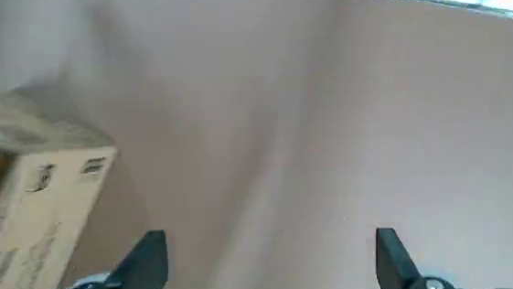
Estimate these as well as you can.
the box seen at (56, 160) lateral side vs the fingertips:
left
depth reading for the box (millimetres):
477
